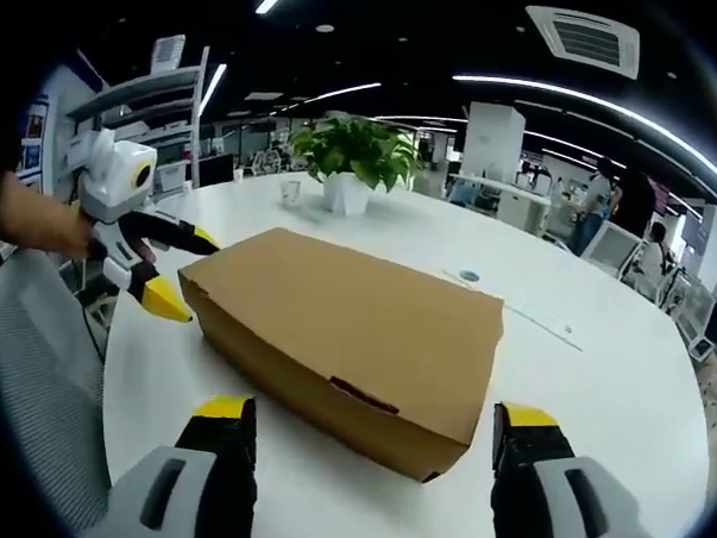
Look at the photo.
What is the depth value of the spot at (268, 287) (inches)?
The depth is 8 in.
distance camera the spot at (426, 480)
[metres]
I'd estimate 0.13 m.
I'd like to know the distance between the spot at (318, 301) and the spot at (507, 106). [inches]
Close to 235 in.
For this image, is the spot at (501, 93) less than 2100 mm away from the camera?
no
